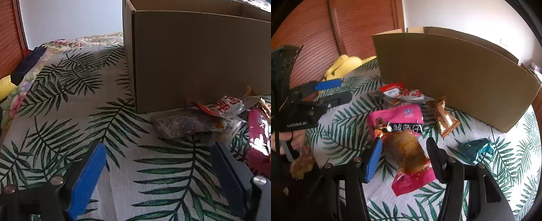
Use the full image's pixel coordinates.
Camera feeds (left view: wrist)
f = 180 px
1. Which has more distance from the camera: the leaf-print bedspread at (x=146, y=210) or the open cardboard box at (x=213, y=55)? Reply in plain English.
The open cardboard box, I'd say.
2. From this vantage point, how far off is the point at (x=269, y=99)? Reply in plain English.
Maybe 23.3 cm.
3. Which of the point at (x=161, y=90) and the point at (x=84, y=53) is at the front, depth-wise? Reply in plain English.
The point at (x=161, y=90) is closest.
